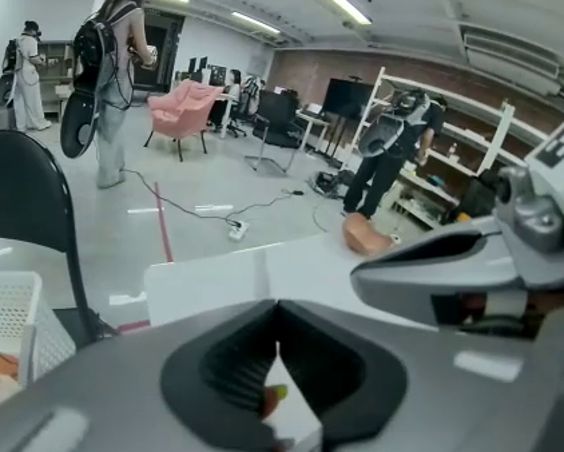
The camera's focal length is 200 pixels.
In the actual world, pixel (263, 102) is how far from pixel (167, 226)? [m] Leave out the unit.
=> 1.91
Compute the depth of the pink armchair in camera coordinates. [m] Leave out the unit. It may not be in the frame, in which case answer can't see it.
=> 1.71
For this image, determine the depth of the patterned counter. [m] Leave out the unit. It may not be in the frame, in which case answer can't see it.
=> can't see it
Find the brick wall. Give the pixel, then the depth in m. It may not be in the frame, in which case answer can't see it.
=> (301, 71), 4.52 m
